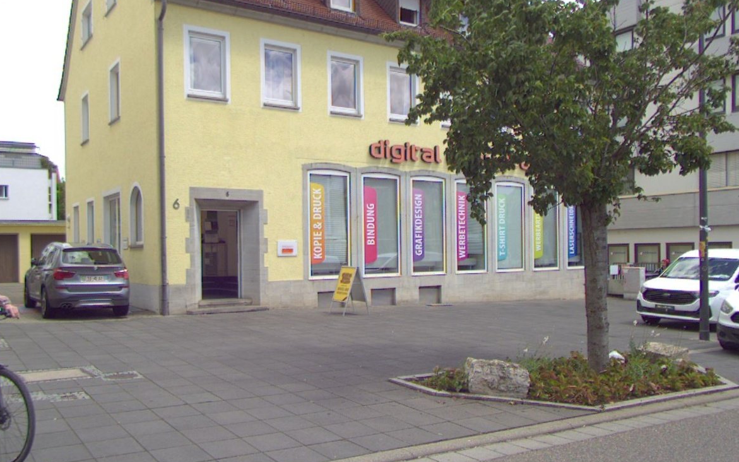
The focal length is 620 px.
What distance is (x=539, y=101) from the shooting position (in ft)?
24.3

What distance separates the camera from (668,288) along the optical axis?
14.9 meters

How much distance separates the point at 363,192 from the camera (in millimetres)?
17719

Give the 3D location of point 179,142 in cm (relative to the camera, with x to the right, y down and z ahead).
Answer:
(-450, -202, 1434)

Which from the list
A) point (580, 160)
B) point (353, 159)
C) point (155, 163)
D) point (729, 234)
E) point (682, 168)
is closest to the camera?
point (580, 160)

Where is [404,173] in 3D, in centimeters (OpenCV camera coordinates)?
(98, -161, 1856)

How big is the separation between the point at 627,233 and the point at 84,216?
2516cm

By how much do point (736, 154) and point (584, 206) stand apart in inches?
1119

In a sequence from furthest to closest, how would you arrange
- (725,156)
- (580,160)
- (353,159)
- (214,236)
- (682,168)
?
(725,156) > (214,236) > (353,159) > (682,168) > (580,160)

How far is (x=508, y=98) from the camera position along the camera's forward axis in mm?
6651

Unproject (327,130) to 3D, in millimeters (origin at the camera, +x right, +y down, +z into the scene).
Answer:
(-1190, -2609, 16953)

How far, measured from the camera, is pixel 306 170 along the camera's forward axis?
16.5 meters

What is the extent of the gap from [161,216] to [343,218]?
5269 mm

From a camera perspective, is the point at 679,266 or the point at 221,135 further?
the point at 679,266

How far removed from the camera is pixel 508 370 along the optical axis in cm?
704

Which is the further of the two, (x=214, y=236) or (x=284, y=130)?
(x=214, y=236)

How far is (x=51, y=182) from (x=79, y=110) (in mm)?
32064

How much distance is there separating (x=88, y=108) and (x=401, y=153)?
10020mm

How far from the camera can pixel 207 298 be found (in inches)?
585

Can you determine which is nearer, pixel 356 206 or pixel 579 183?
pixel 579 183

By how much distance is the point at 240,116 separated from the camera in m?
15.3

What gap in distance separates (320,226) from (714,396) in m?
10.7

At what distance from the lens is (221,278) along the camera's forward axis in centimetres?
1766
